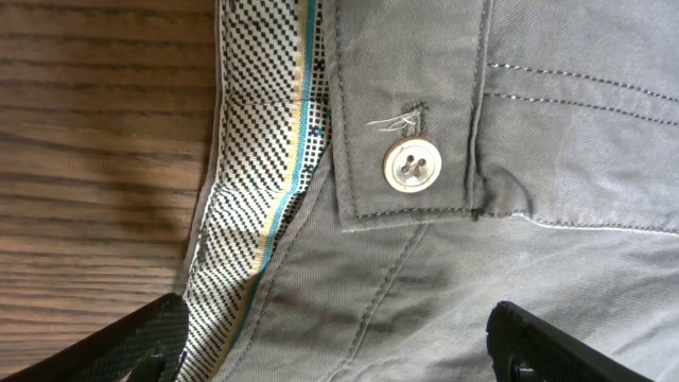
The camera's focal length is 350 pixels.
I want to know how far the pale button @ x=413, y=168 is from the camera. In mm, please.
Its depth is about 102 mm.
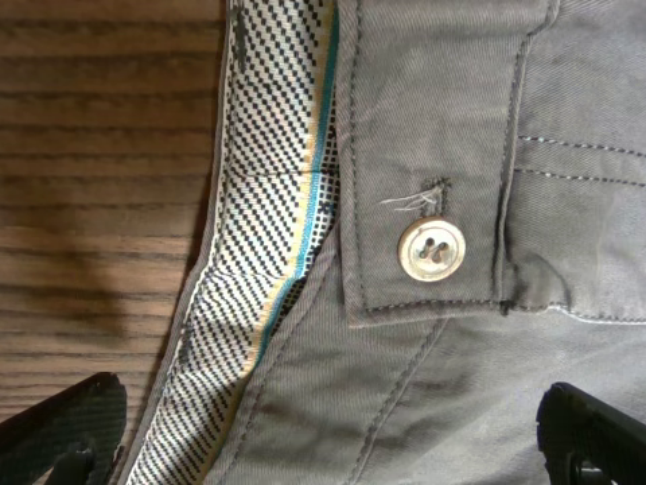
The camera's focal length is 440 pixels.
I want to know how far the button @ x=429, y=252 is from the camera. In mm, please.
Its depth is about 104 mm.
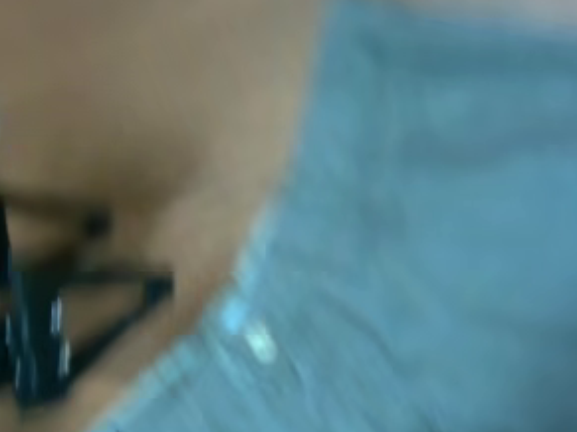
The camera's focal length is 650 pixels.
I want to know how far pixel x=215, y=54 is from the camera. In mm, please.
Its depth is about 415 mm.
